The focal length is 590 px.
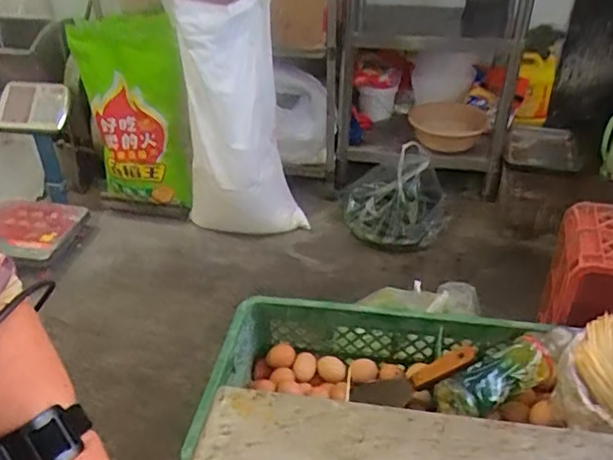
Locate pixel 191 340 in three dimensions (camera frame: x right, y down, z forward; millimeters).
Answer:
(-324, 313, 1655)

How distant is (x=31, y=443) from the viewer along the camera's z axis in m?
0.37

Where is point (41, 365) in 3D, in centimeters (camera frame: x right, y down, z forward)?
(-18.0, 9.2, 39.9)

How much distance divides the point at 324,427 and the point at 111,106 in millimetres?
1477

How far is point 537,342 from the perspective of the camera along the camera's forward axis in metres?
0.85

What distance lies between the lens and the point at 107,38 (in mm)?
1615

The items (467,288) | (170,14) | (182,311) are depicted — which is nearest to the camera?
(467,288)

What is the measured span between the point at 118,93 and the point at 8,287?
1452mm

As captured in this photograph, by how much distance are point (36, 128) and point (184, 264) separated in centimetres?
63.8

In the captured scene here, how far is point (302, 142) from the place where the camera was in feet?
6.77

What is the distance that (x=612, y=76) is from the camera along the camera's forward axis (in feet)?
8.06

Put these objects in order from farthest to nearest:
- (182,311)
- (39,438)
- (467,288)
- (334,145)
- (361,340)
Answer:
(334,145), (182,311), (467,288), (361,340), (39,438)

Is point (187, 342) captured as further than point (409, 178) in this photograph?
No

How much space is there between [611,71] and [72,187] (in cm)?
221.9

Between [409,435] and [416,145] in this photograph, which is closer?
[409,435]

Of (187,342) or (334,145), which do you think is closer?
(187,342)

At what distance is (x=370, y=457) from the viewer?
51.9 centimetres

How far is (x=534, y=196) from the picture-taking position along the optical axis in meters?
2.03

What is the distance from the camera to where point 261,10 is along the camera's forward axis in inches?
62.50

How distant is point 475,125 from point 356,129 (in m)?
0.43

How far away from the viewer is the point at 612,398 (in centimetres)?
77.4

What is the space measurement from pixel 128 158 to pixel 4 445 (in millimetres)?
1561

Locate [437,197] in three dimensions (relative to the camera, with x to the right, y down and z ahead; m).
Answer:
(0.456, -0.113, 2.037)
